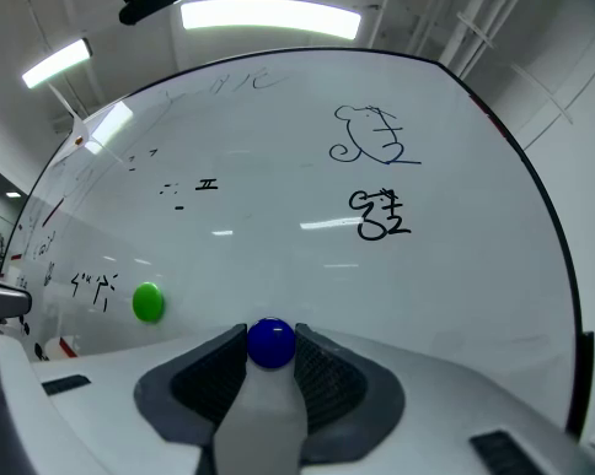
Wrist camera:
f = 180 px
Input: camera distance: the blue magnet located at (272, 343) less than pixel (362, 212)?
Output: Yes.
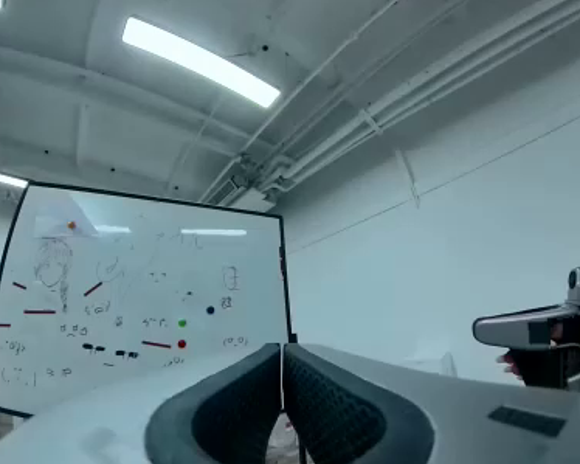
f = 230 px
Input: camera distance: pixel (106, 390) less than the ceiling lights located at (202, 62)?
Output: Yes.
